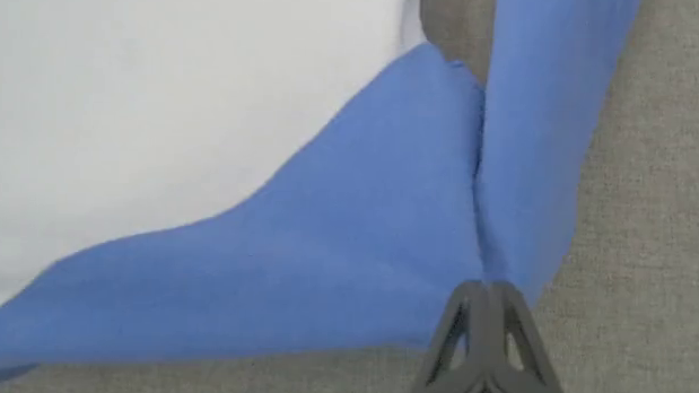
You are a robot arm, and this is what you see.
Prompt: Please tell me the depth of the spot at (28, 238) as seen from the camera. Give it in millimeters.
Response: 215 mm.

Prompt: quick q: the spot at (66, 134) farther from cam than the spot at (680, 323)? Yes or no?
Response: Yes.

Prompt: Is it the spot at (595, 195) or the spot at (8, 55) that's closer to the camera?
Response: The spot at (595, 195).

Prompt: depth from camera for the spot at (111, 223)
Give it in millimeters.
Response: 212 mm.

